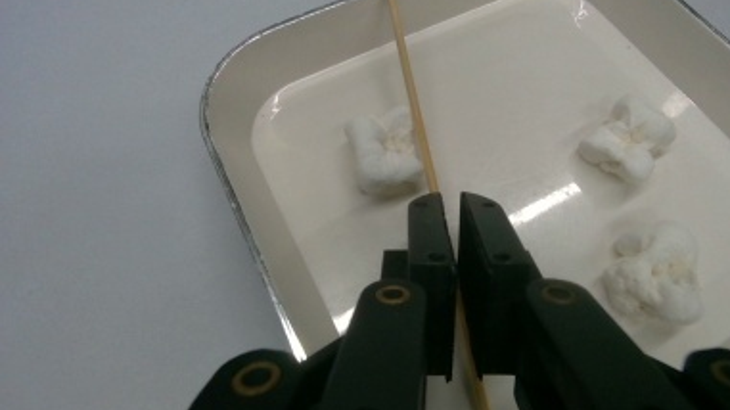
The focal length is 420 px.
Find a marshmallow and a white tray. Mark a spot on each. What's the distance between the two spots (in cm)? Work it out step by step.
Marshmallow: at (382, 156), depth: about 11.2 cm
White tray: at (230, 177), depth: about 10.5 cm
Offset across the image: about 3.8 cm
Depth offset = 11.2 - 10.5 = 0.7 cm
Straight-line distance = sqrt(offset across the image^2 + depth offset^2) = sqrt(3.8^2 + 0.7^2) = 3.9 cm
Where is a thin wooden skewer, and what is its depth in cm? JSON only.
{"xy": [412, 91], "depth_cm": 13.5}
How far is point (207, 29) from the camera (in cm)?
15.0
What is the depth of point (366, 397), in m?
0.049
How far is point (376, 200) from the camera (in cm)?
12.1
